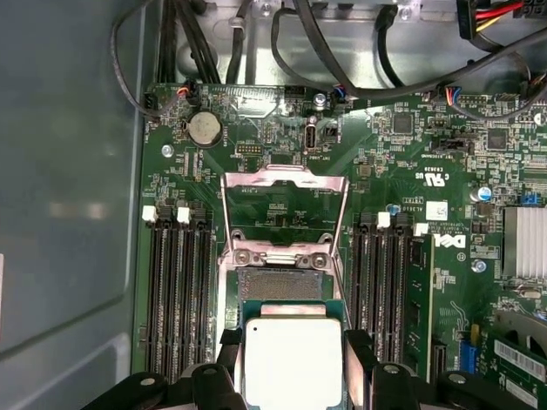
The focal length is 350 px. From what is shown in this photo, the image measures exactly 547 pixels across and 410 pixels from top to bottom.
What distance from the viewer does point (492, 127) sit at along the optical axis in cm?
21.2

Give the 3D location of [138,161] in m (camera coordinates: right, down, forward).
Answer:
(-0.085, -0.027, 0.216)

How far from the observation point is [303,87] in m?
0.212

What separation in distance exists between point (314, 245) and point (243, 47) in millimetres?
142

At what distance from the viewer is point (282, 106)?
8.54 inches

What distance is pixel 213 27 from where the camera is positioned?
0.781 feet

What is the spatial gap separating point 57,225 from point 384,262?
0.172 metres

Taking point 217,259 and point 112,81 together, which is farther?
point 217,259

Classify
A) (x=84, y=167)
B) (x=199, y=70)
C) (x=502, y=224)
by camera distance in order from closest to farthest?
(x=84, y=167) < (x=502, y=224) < (x=199, y=70)

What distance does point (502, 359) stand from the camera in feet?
0.564

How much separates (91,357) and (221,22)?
0.728 feet

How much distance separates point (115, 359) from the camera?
0.672 ft

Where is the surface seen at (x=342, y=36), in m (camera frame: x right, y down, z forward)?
(0.047, -0.113, 0.232)

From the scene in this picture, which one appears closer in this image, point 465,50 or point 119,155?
point 119,155

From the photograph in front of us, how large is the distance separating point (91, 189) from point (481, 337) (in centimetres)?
22.3

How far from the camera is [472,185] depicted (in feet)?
0.691

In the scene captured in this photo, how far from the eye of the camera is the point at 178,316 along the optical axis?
211 millimetres

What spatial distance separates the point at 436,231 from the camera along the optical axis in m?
0.211

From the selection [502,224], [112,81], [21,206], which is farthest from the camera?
[502,224]

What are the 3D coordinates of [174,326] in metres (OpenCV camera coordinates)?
(-0.061, 0.075, 0.211)

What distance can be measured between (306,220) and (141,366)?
136mm

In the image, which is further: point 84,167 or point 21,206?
point 84,167

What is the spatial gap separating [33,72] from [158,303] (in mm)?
140
